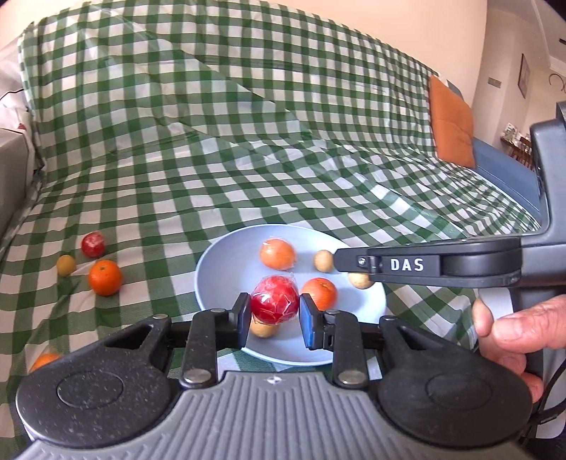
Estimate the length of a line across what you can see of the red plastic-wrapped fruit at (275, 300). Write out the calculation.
Physical span ≈ 2.8 cm
Edges: (275, 275), (275, 324)
Span in the image = 324 - 275 = 49 px
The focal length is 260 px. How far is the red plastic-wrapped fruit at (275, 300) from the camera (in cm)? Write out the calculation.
Depth = focal length · physical span / span in the image = 260 · 2.8 / 49 = 14.9 cm
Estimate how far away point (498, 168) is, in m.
1.035
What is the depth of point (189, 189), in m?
0.437
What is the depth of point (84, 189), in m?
0.386
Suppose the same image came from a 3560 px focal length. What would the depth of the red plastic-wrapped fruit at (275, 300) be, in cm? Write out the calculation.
Depth = focal length · physical span / span in the image = 3560 · 2.8 / 49 = 203.4 cm
